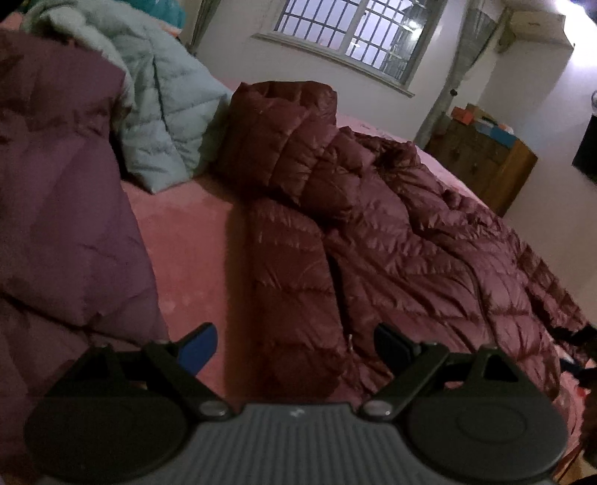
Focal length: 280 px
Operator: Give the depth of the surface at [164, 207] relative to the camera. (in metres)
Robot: 0.276 m
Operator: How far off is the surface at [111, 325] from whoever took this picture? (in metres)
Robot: 0.122 m
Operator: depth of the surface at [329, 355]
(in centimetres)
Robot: 15.4 cm
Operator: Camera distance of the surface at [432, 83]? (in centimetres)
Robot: 189.6 cm
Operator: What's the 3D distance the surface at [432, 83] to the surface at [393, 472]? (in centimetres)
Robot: 274.6 cm
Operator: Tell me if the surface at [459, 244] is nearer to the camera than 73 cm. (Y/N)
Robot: Y
